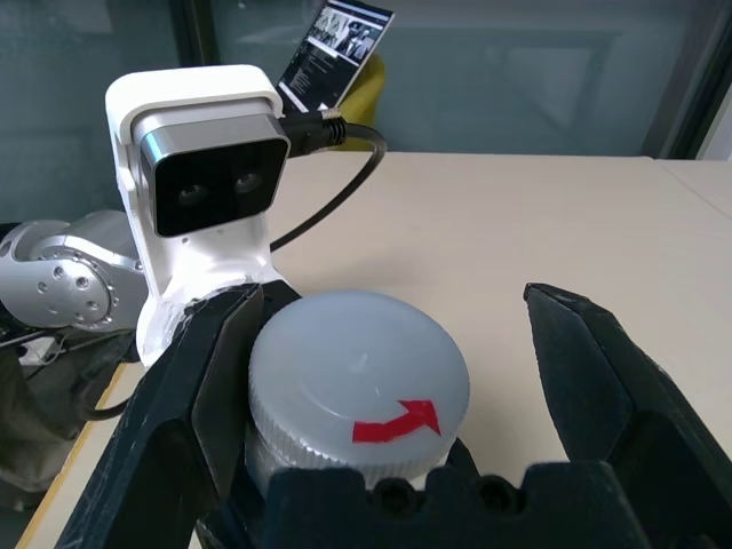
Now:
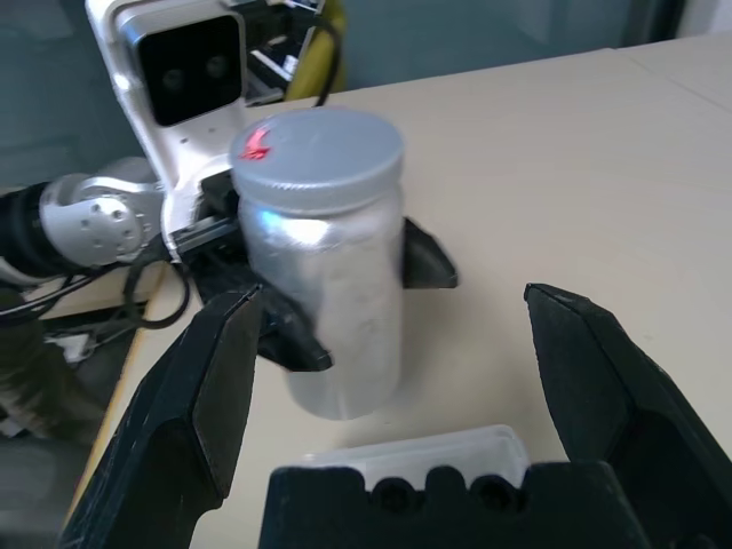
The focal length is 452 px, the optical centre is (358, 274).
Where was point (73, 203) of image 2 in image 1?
[32, 260]
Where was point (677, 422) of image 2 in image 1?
on the gripper
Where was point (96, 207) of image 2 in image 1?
[59, 270]
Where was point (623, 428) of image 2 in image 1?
on the gripper
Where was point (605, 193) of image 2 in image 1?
[637, 324]
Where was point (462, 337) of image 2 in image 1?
hidden
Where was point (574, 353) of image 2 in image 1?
on the gripper
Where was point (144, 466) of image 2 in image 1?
on the gripper
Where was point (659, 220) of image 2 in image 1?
[696, 371]
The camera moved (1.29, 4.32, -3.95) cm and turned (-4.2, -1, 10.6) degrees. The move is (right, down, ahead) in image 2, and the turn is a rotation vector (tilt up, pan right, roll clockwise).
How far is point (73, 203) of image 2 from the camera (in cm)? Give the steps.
Same point in image 1: (32, 260)
Lens distortion: small
Without the rotation = (32, 260) rotated by (4.2, 1, -10.6) degrees = (44, 286)
Parallax in y = 286 - 203 = 83 px
Pixels from centre = 286 - 274 = 12 px
Depth = (focal length * move down - pixels from centre * move ahead) / parallax = (452 * 4.32 - 12 * (-3.95)) / 83 = (1952.64 - (-47.4)) / 83 = 2000.04 / 83 = 24.1 cm
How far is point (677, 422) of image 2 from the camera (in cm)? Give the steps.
Same point in image 1: it moves with the camera, so can't triangulate
Estimated depth ≈ 7.2 cm
